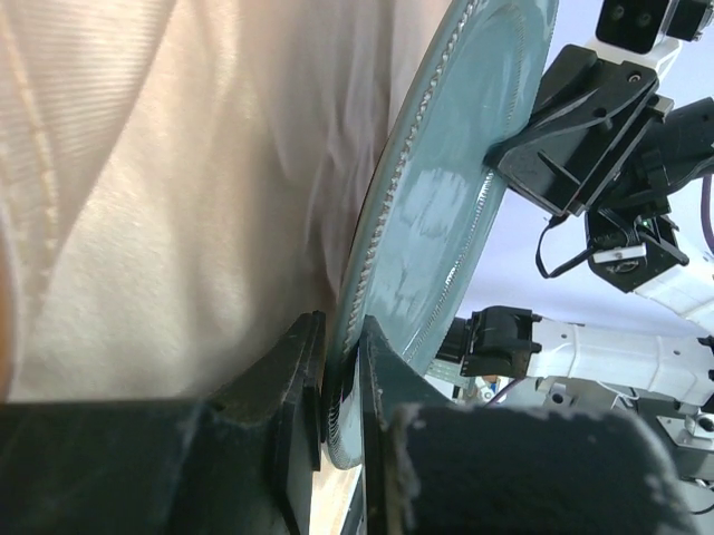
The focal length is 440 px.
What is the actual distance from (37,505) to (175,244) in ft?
0.179

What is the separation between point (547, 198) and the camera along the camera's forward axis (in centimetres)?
28.4

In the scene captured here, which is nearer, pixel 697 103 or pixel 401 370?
pixel 401 370

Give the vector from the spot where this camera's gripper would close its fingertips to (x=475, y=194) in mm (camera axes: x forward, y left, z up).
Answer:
(115, -74, 63)

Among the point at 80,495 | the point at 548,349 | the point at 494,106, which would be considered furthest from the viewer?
the point at 548,349

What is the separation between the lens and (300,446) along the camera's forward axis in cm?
8.1

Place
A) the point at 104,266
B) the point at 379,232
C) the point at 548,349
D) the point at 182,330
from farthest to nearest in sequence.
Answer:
the point at 548,349
the point at 379,232
the point at 182,330
the point at 104,266

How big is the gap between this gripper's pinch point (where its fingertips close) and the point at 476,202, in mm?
157

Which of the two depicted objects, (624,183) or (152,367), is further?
(624,183)

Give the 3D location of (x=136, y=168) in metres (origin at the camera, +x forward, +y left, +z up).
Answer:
(0.066, 0.034, 0.016)

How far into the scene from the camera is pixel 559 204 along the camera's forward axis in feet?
0.941

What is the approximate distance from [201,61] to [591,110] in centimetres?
25.9

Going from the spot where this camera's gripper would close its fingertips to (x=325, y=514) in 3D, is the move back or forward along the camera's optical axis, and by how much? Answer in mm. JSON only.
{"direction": "forward", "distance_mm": 106}

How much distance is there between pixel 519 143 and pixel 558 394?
671mm

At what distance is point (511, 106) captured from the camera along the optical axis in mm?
231

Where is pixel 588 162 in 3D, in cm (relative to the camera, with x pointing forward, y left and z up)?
(28.1, -14.7, 7.1)

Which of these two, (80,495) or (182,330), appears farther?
(182,330)

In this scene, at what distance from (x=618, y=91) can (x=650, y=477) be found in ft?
0.974

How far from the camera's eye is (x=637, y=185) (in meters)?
0.353

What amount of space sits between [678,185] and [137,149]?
385mm

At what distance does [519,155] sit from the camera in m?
0.251

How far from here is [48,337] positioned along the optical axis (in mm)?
58

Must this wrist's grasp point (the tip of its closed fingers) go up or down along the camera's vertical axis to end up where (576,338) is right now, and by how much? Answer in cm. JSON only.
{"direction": "down", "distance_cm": 6.4}

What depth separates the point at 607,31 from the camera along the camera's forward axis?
29.4 cm

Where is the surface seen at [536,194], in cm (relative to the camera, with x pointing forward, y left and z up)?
(27.9, -11.2, 5.0)

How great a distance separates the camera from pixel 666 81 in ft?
1.984

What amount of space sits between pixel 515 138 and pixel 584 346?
1.192 feet
